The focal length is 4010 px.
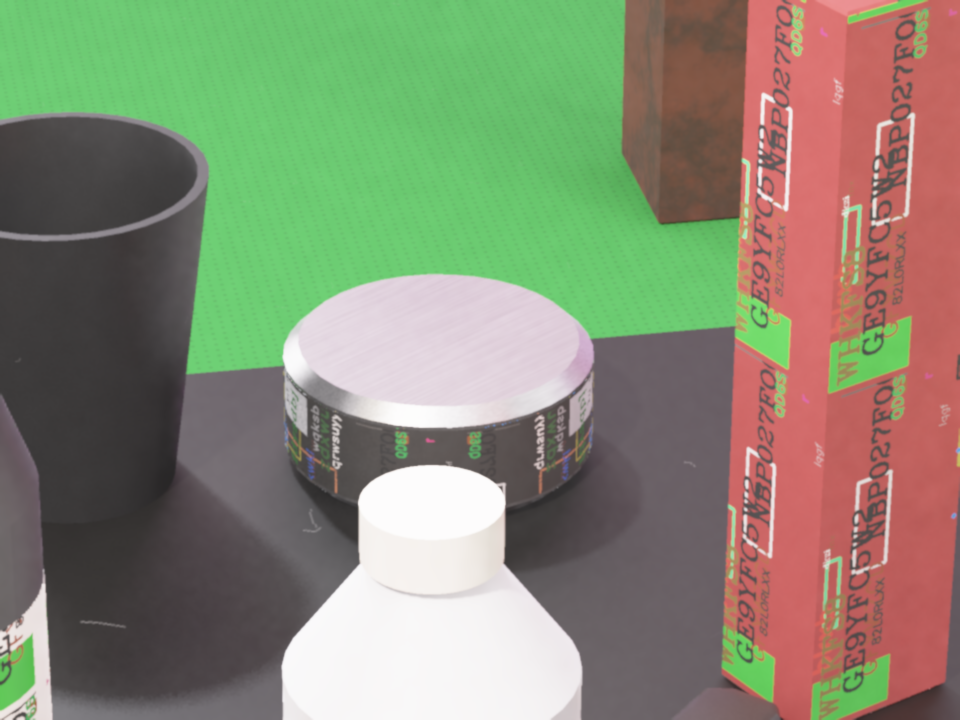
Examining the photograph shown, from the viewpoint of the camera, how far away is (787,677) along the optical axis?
3.242 ft

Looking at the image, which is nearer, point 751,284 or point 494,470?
point 751,284

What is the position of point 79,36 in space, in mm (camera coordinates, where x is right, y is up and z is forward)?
(-370, 299, 3713)

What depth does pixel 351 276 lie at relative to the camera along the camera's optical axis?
10.787 ft

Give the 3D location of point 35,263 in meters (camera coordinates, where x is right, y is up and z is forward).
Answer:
(-0.114, 0.025, 1.029)

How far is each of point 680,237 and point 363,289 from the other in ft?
7.354

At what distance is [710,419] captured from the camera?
1130 millimetres

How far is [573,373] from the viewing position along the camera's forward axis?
1.084 metres

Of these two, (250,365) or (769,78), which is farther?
(250,365)

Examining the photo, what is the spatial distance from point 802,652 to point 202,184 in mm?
206

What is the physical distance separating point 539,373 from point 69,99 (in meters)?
2.550

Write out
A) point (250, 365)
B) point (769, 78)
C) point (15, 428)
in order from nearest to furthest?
point (15, 428), point (769, 78), point (250, 365)

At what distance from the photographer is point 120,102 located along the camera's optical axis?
11.763 feet

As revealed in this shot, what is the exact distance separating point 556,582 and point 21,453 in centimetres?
26.5

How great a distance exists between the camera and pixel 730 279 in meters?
3.287

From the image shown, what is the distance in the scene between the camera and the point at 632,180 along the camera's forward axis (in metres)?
3.450

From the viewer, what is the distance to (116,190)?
43.15 inches
